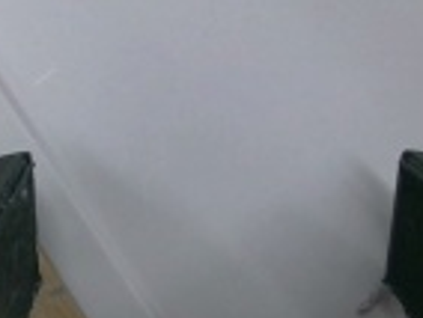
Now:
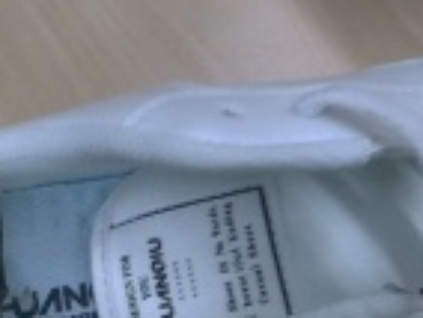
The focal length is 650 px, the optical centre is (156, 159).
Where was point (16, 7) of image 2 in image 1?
out of view
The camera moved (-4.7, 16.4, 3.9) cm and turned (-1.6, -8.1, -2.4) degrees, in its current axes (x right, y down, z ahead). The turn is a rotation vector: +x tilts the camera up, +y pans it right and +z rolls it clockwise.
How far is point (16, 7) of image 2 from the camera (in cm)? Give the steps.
In image 1: out of view, so can't triangulate
Estimated depth ≈ 23.7 cm
